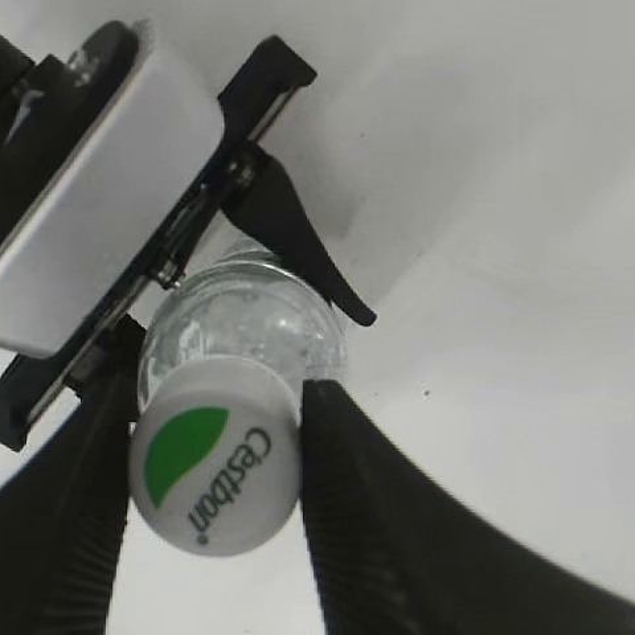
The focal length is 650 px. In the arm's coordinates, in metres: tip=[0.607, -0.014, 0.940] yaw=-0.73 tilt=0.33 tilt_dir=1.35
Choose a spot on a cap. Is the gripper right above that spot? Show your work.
Cap: at (214, 472)
Going straight down, the gripper lands at: (218, 429)
Offset right in the image: about 0.002 m
Offset up in the image: about -0.001 m
Image right, in the arm's axes = (cos(yaw), sin(yaw)) = (cos(-0.73), sin(-0.73)) = (0.745, -0.667)
Image up, in the arm's axes = (-sin(yaw), cos(yaw)) = (0.667, 0.745)
Move = offset right * image right + offset up * image up = 0.002 * (0.745, -0.667) + (-0.001) * (0.667, 0.745) = (0.001, -0.002) m
New position = tip + move = (0.607, -0.014) + (0.001, -0.002) = (0.608, -0.016) m
Distance to move = sqrt(0.001^2 + (-0.002)^2) = 0.002 m
Lined up (within 0.02 m)? 0.002 < 0.02, so yes
